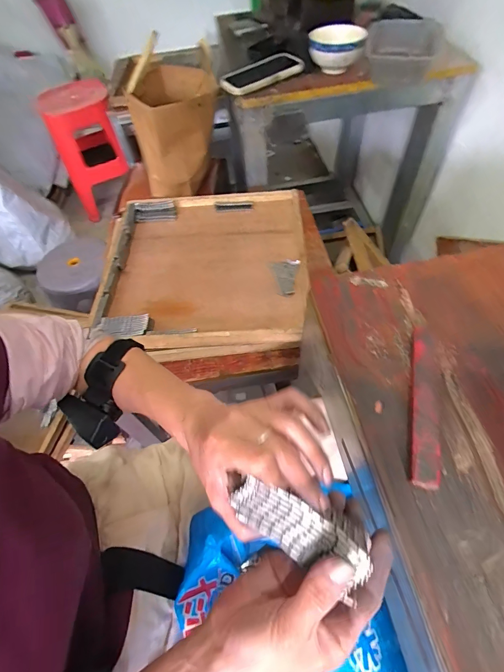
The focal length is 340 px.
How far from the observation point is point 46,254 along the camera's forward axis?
1.368 meters

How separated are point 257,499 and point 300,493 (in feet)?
0.100

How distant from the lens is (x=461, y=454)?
11.15 inches

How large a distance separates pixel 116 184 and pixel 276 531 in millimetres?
1787

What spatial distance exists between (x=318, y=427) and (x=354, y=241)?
2.404 ft

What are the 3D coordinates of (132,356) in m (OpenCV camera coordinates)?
(-0.125, 0.021, 0.351)

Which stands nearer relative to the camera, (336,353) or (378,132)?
(336,353)

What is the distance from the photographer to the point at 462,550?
249 millimetres

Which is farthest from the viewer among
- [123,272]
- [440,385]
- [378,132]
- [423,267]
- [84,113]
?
[84,113]

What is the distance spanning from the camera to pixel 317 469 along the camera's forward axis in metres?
0.221

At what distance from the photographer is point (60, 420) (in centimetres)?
77.5

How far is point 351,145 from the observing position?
4.495 feet

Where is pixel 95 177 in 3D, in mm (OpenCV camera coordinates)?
(-769, -777, 1647)

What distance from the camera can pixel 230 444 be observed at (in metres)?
0.221

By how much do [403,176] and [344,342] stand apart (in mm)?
861

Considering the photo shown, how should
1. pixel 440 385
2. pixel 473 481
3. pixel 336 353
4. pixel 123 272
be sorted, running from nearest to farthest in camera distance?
pixel 473 481 → pixel 440 385 → pixel 336 353 → pixel 123 272

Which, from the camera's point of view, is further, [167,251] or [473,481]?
[167,251]

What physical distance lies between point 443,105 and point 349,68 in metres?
0.247

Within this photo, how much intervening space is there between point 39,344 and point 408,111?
131.5cm

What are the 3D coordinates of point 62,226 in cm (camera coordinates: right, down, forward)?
(-81.3, -46.8, 143.8)

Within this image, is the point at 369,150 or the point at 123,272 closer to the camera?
the point at 123,272

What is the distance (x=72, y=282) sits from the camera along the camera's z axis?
1.098 metres

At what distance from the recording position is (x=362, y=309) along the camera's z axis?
371 millimetres
